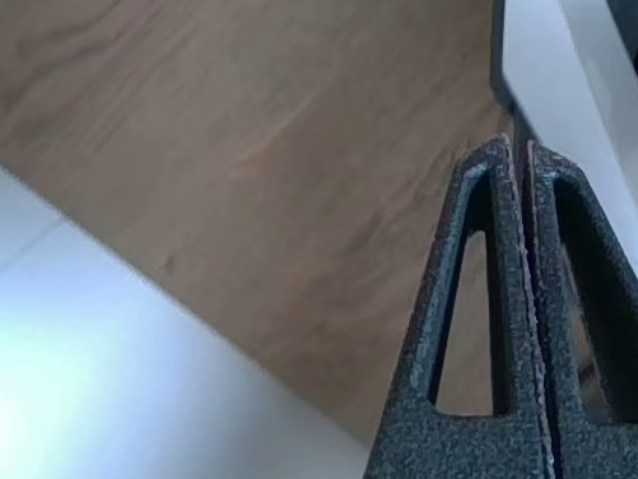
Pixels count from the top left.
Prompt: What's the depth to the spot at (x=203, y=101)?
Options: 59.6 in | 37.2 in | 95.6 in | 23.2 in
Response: 37.2 in

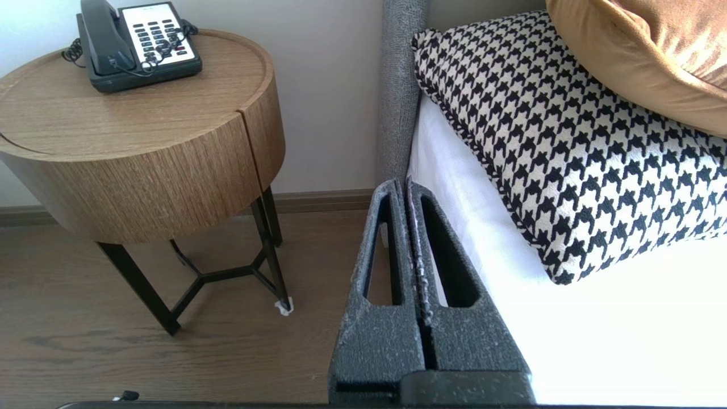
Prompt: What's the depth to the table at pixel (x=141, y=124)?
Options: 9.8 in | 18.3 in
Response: 18.3 in

